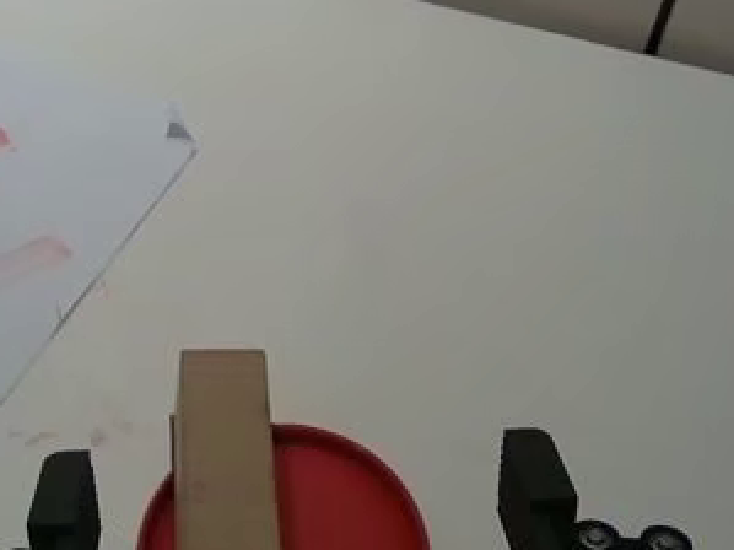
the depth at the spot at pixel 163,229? 0.291 m.
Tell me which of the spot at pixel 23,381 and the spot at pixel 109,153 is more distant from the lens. The spot at pixel 109,153.
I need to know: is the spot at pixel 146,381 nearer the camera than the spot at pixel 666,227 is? Yes.
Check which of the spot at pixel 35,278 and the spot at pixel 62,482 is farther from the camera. The spot at pixel 35,278.
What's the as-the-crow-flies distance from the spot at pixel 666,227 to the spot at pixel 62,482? 0.220 m.
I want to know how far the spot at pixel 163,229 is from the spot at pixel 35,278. 0.041 m.
